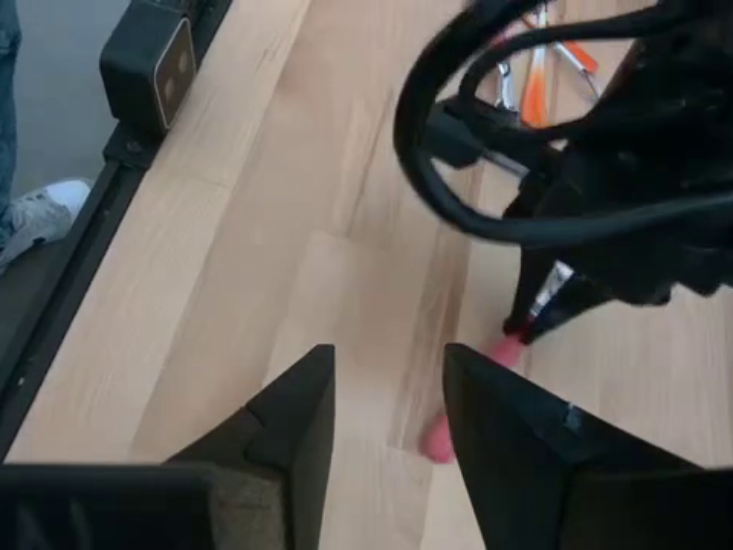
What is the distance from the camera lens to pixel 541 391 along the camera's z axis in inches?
3.22

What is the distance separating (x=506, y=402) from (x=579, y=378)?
0.778ft

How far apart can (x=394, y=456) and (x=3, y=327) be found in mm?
934

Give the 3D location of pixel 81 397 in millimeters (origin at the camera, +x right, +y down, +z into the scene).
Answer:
(-126, 54, 211)

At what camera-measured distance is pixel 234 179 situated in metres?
0.27

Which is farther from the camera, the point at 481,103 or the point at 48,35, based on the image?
the point at 48,35

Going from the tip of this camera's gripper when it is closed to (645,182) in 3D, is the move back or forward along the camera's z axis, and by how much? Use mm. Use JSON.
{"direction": "forward", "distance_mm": 74}

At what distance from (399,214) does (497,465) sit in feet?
0.72

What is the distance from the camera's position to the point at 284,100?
293mm

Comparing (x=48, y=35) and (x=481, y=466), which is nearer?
(x=481, y=466)

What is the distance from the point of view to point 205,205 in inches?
10.11

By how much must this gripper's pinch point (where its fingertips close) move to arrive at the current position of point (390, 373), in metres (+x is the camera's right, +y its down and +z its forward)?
(0.007, 0.032, 0.146)

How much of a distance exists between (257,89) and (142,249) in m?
0.12

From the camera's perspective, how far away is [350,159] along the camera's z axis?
0.960 ft

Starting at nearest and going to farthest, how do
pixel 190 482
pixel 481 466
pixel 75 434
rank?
1. pixel 190 482
2. pixel 481 466
3. pixel 75 434

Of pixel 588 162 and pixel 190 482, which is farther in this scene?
pixel 588 162

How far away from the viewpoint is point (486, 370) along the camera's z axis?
0.299ft

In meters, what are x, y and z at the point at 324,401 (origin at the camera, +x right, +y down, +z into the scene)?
(-0.007, 0.021, 0.081)

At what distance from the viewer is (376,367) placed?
0.837ft

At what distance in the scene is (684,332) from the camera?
32.2cm

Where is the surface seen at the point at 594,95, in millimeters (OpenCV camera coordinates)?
(169, -134, 374)

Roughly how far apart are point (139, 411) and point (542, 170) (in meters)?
0.21

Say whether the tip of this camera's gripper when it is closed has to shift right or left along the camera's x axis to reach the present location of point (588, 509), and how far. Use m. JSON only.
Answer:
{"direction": "right", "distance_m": 0.019}

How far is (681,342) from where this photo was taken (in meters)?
0.32

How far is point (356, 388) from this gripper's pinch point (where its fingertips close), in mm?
144

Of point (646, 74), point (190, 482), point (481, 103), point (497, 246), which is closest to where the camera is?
point (190, 482)

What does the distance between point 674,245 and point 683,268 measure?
0.038 feet
